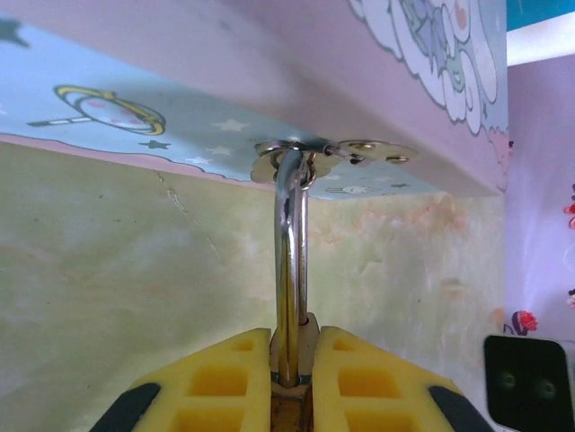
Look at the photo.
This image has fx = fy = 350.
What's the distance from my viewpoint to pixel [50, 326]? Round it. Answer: approx. 8 centimetres
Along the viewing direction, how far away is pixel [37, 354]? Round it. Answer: approx. 8 centimetres
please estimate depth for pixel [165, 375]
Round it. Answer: approx. 7 centimetres
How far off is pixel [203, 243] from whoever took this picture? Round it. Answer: approx. 12 centimetres
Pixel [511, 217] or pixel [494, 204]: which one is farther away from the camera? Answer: pixel [511, 217]
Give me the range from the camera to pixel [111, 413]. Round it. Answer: approx. 6 centimetres
